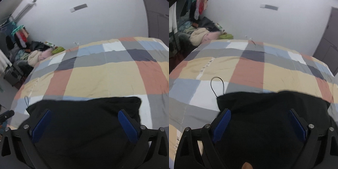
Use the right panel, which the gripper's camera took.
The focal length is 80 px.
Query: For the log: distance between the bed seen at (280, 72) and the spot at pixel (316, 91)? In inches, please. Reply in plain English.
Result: The bed seen at (280, 72) and the spot at pixel (316, 91) are 11.9 in apart.
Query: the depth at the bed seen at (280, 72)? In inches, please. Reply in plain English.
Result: Seen from the camera, the bed seen at (280, 72) lies at a depth of 20.2 in.
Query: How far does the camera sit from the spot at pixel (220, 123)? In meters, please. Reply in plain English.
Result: From the viewpoint of this photo, the spot at pixel (220, 123) is 0.080 m away.
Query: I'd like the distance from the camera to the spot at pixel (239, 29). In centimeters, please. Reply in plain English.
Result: From where the picture was taken, the spot at pixel (239, 29) is about 142.2 cm away.
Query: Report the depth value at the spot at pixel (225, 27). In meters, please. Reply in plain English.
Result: Looking through the camera, the spot at pixel (225, 27) is about 1.382 m away.
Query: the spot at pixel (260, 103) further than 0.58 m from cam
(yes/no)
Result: No.
